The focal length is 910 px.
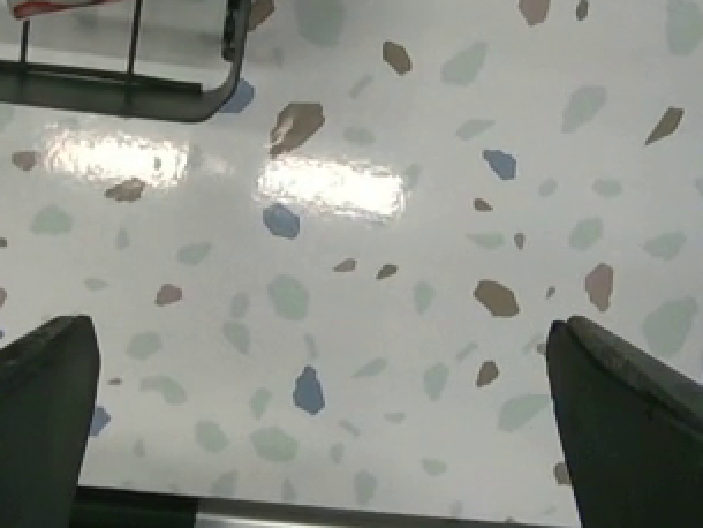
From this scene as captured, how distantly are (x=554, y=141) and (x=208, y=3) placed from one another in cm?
14.0

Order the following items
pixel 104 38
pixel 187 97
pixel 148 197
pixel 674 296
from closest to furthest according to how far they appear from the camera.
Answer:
pixel 187 97 → pixel 104 38 → pixel 148 197 → pixel 674 296

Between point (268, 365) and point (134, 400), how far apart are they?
0.056m

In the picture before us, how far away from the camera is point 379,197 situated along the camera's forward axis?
349 mm

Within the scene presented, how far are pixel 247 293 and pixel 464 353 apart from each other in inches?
3.64

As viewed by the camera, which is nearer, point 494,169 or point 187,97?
point 187,97

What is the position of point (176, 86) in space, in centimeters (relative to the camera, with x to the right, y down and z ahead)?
(-5.9, -5.9, 30.0)

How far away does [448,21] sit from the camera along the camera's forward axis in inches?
12.96

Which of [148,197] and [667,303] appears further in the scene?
[667,303]

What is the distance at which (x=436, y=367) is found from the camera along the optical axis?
0.377 metres

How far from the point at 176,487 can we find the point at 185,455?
16 mm

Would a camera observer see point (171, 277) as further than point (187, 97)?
Yes

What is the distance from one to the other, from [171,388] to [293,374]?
0.163 ft

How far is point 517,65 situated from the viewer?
337 mm

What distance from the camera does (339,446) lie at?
38.5cm

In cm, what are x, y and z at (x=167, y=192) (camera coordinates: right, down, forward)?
(-7.0, -2.7, 34.0)

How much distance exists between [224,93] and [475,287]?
142 millimetres

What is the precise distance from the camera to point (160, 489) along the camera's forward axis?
38.3cm

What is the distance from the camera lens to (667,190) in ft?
1.182

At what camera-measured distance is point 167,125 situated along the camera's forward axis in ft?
1.087

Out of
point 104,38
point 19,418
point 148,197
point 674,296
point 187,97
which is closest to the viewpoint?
point 19,418

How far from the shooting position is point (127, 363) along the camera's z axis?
1.187 ft

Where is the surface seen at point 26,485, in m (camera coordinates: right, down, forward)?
(-0.041, 0.028, 0.115)
